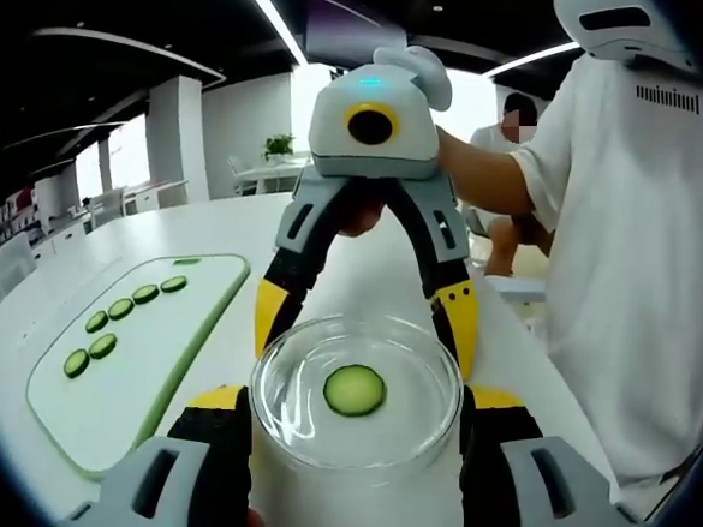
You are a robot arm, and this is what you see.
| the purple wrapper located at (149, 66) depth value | Can't see any purple wrapper |
| pixel of the white table | (202, 231) |
